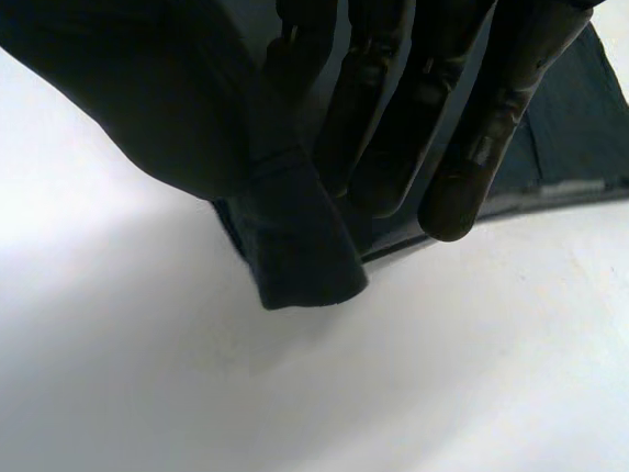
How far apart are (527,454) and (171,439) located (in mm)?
182

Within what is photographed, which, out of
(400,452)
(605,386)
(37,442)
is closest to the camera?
(37,442)

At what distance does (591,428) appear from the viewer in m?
0.248

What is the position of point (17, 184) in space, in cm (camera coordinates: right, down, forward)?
(-13.4, -2.3, 19.3)

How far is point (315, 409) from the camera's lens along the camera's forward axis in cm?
20.0

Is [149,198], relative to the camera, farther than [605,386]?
No

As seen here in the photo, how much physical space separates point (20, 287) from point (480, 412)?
22.8 centimetres

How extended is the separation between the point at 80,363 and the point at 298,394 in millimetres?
94

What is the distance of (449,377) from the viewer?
0.752 feet

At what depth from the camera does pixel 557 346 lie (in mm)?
258

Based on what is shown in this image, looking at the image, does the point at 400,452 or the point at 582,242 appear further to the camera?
the point at 582,242

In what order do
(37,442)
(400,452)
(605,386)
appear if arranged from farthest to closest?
(605,386) > (400,452) > (37,442)

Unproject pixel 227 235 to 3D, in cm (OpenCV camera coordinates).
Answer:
(-4.3, 0.0, 21.3)

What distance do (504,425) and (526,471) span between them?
2.5 cm

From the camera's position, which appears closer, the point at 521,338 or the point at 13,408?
the point at 13,408

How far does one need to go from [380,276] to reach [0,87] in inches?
8.26

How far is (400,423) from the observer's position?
8.33 inches

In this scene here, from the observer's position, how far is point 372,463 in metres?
0.200

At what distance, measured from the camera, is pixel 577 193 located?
30.7 centimetres

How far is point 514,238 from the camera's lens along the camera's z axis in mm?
273

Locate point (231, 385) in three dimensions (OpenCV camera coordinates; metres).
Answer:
(-0.037, 0.066, 0.192)

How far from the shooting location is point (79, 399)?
173 mm

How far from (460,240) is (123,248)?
0.609 feet
